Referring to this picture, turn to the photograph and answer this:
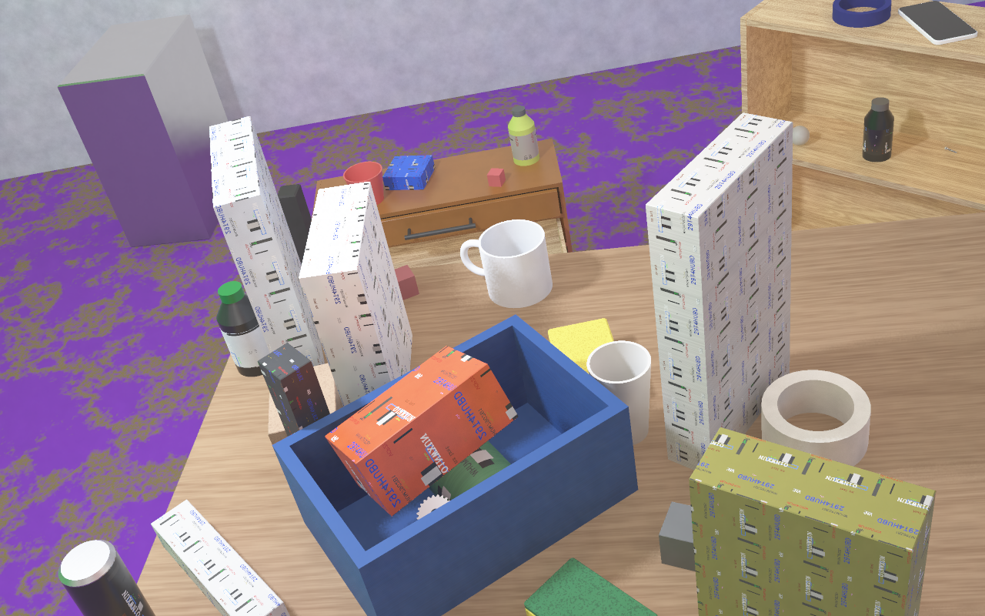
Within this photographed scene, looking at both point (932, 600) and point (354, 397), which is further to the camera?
point (354, 397)

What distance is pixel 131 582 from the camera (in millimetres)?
967

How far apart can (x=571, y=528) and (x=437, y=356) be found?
221 millimetres

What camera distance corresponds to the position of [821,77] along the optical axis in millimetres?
2026

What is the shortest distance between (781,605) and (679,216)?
331 mm

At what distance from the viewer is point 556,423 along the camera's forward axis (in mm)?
1151

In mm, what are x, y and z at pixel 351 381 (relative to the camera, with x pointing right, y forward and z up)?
(-158, 1153, -82)

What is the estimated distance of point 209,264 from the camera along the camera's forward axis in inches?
120.25

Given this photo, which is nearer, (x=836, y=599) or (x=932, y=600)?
(x=836, y=599)

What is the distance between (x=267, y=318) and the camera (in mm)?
1200

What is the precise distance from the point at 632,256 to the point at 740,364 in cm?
38.3

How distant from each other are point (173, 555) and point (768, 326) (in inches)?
26.40

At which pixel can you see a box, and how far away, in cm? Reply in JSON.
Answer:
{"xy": [722, 282], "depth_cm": 95.2}

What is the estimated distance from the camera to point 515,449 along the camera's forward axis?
1145 millimetres

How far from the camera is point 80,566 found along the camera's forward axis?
0.936 m

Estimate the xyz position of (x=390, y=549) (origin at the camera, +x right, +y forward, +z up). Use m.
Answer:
(-0.090, 0.910, -0.213)

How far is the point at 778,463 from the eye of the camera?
2.594 ft

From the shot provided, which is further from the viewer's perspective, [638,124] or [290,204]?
[638,124]
